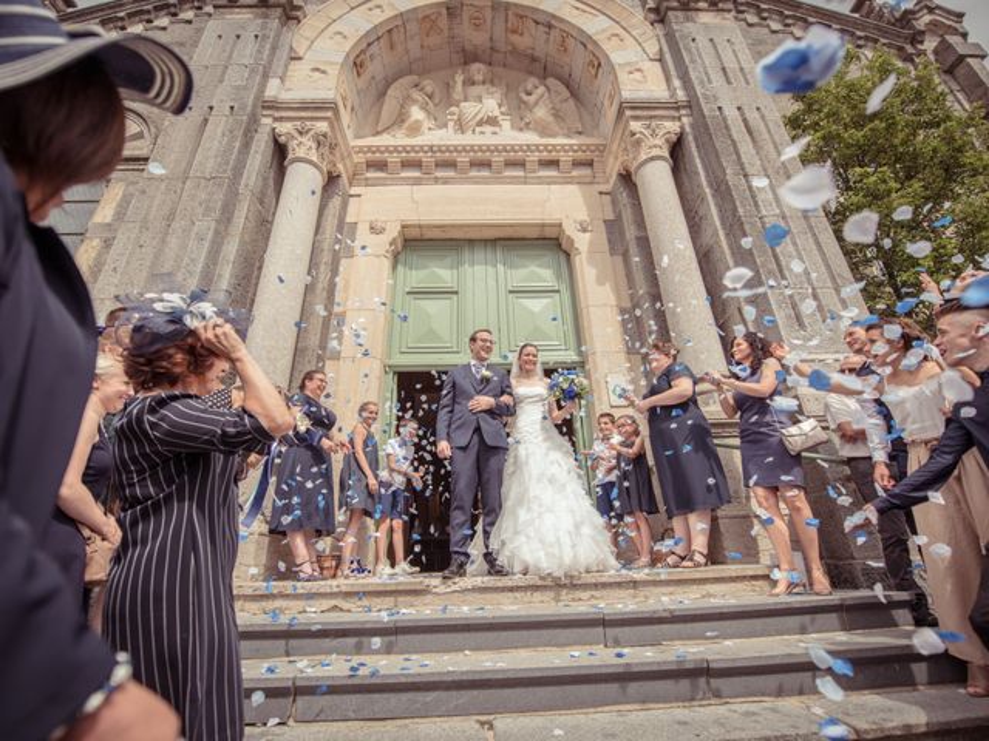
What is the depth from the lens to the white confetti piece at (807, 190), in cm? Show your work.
Edge pixels: (779, 190), (836, 190)
Physical span parallel to the image plane ≈ 18.5 cm
Apparent span = 836 − 779 = 57 px
Focal length ≈ 540 px
Depth = focal length × physical span / apparent span = 540 × 18.5 / 57 = 175.3 cm
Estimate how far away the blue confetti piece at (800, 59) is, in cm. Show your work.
Edge pixels: (764, 91), (841, 35)
Physical span parallel to the image plane ≈ 24.0 cm
Apparent span = √((841 − 764)² + (91 − 35)²) = 95 px
Depth = focal length × physical span / apparent span = 540 × 24.0 / 95 = 136.4 cm
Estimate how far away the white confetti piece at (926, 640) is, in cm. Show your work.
Edge pixels: (911, 641), (944, 641)
Physical span parallel to the image plane ≈ 16.6 cm
Apparent span = 944 − 911 = 33 px
Depth = focal length × physical span / apparent span = 540 × 16.6 / 33 = 271.6 cm
